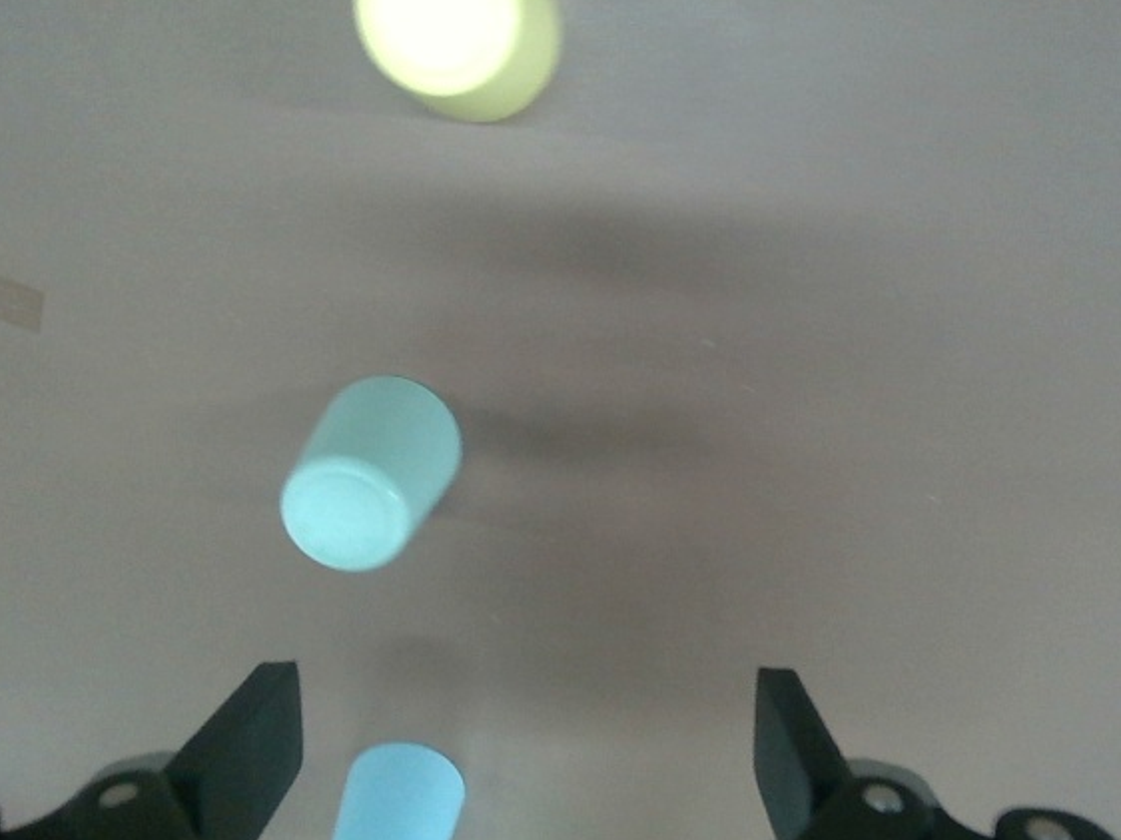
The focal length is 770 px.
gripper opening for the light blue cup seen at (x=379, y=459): 62 mm.
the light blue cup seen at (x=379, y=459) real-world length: 101 mm.
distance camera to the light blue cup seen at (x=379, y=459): 334 mm.
